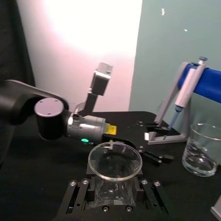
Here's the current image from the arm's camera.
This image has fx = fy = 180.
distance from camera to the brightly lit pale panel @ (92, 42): 99cm
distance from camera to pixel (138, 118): 80cm
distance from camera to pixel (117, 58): 106cm
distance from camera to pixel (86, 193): 14cm
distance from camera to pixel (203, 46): 60cm
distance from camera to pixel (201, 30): 60cm
